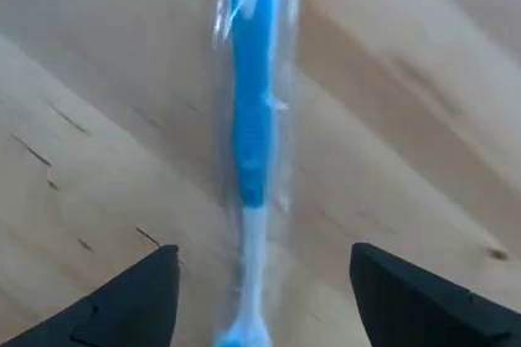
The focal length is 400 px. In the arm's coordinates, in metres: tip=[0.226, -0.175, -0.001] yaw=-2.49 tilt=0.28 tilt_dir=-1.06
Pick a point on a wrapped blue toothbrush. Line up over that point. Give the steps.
Wrapped blue toothbrush: pixel (251, 140)
Where the gripper would land: (273, 257)
Gap right in the picture ≈ -0.006 m
Gap up in the picture ≈ 0.031 m
Picture right, in the arm's axes = (cos(yaw), sin(yaw)) = (cos(-2.49), sin(-2.49)) = (-0.795, -0.606)
Picture up, in the arm's axes = (-sin(yaw), cos(yaw)) = (0.606, -0.795)
Move = gap right × picture right + gap up × picture up = -0.006 × (-0.795, -0.606) + 0.031 × (0.606, -0.795) = (0.024, -0.021) m
Target = tip + move = (0.226, -0.175) + (0.024, -0.021) = (0.250, -0.196) m
Distance to move = √(0.024² + (-0.021)²) = 0.032 m
Lined up already (within 0.02 m)? 0.032 ≥ 0.02, so no
